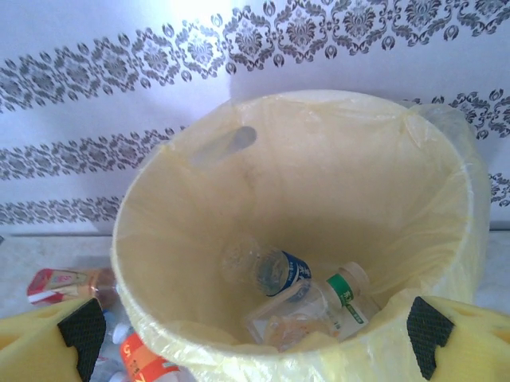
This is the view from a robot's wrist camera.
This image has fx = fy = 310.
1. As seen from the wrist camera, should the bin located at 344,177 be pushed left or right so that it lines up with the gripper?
left
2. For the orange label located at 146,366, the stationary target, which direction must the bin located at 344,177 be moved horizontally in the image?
left
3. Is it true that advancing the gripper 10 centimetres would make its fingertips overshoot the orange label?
no
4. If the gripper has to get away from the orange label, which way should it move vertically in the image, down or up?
up
